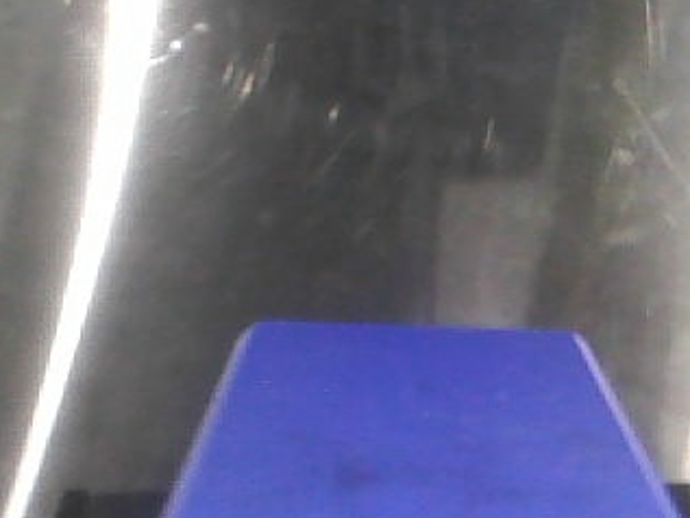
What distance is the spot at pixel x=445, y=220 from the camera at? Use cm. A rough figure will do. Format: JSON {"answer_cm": 23}
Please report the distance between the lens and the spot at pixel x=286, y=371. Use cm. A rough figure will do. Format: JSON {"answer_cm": 11}
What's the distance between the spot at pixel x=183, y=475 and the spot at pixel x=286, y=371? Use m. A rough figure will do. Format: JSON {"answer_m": 0.02}
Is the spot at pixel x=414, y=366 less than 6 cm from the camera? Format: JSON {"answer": false}
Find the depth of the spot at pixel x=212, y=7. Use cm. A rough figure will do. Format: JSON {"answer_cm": 24}
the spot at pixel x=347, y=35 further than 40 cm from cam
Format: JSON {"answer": false}
